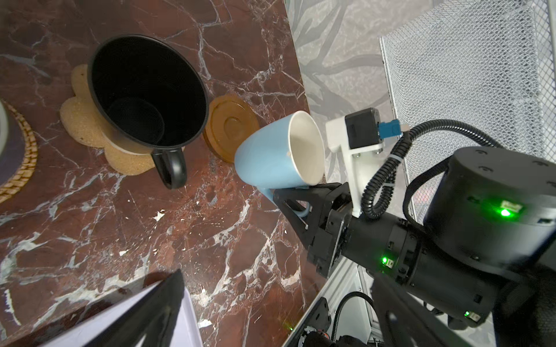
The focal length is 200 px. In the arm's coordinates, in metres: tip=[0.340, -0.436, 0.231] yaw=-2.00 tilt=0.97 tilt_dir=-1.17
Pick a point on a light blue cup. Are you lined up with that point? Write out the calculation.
Light blue cup: pixel (279, 159)
Spot straight below the gripper: (151, 241)
Error right in the image ≈ 0.075 m
Error up in the image ≈ 0.085 m
Image right, in the arm's axes = (cos(yaw), sin(yaw)) = (cos(-2.00), sin(-2.00)) = (-0.416, -0.909)
Image up, in the arm's axes = (-sin(yaw), cos(yaw)) = (0.909, -0.416)
Move = error right × image right + error up × image up = 0.075 × (-0.416, -0.909) + 0.085 × (0.909, -0.416) = (0.046, -0.104) m
Target = tip + move = (0.340, -0.436) + (0.046, -0.104) = (0.386, -0.540) m
Length of the move = √(0.046² + (-0.104)²) = 0.114 m
Lined up (within 0.02 m)? 0.114 ≥ 0.02, so no
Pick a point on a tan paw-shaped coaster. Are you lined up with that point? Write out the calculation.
Tan paw-shaped coaster: pixel (80, 113)
Spot straight below the gripper: (151, 241)
Error right in the image ≈ -0.081 m
Error up in the image ≈ 0.129 m
Image right, in the arm's axes = (cos(yaw), sin(yaw)) = (cos(-2.00), sin(-2.00)) = (-0.416, -0.909)
Image up, in the arm's axes = (-sin(yaw), cos(yaw)) = (0.909, -0.416)
Move = error right × image right + error up × image up = -0.081 × (-0.416, -0.909) + 0.129 × (0.909, -0.416) = (0.151, 0.020) m
Target = tip + move = (0.340, -0.436) + (0.151, 0.020) = (0.491, -0.416) m
Length of the move = √(0.151² + 0.020²) = 0.152 m
Lined up (within 0.02 m)? 0.152 ≥ 0.02, so no
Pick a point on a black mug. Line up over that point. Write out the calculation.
Black mug: pixel (145, 84)
Spot straight below the gripper: (151, 241)
Error right in the image ≈ -0.035 m
Error up in the image ≈ 0.162 m
Image right, in the arm's axes = (cos(yaw), sin(yaw)) = (cos(-2.00), sin(-2.00)) = (-0.416, -0.909)
Image up, in the arm's axes = (-sin(yaw), cos(yaw)) = (0.909, -0.416)
Move = error right × image right + error up × image up = -0.035 × (-0.416, -0.909) + 0.162 × (0.909, -0.416) = (0.162, -0.036) m
Target = tip + move = (0.340, -0.436) + (0.162, -0.036) = (0.502, -0.472) m
Length of the move = √(0.162² + (-0.036)²) = 0.166 m
Lined up before the move (within 0.02 m)? 0.166 ≥ 0.02, so no
